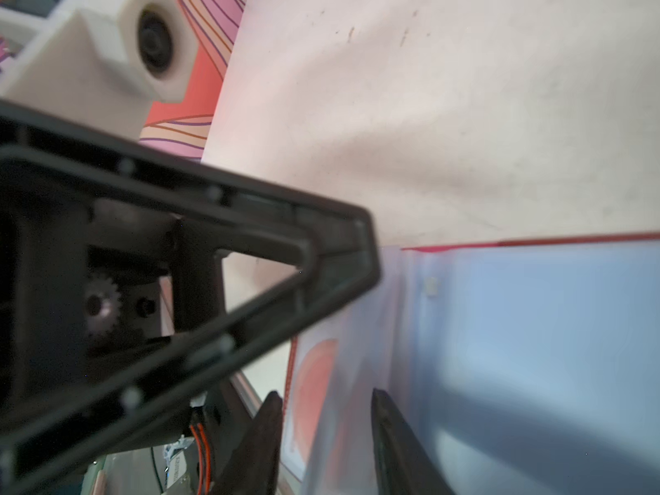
pixel 570,295 camera range (millimeters) = 72
the red rectangle near 315,386 distance from pixel 485,308 (millimeters) = 86
pixel 485,308 distance from viewpoint (millimeters) = 86
